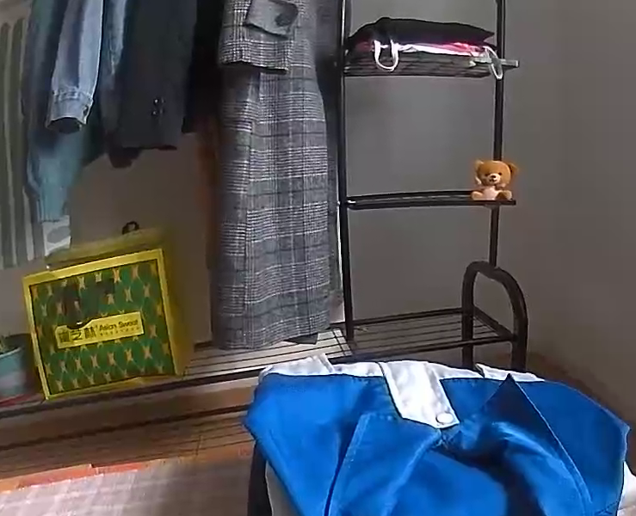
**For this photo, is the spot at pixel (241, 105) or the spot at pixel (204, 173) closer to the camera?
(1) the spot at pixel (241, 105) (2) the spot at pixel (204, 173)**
(1)

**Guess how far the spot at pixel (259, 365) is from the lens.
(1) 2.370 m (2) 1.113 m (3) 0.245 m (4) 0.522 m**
(2)

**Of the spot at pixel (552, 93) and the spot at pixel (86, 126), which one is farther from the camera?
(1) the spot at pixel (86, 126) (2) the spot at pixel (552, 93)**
(2)

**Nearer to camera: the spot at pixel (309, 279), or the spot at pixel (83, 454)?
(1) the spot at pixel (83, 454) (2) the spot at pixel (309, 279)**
(2)

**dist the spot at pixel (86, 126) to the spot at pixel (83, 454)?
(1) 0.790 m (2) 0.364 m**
(1)

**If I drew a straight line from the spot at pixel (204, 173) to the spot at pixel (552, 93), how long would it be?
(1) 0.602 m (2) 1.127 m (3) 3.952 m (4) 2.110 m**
(2)

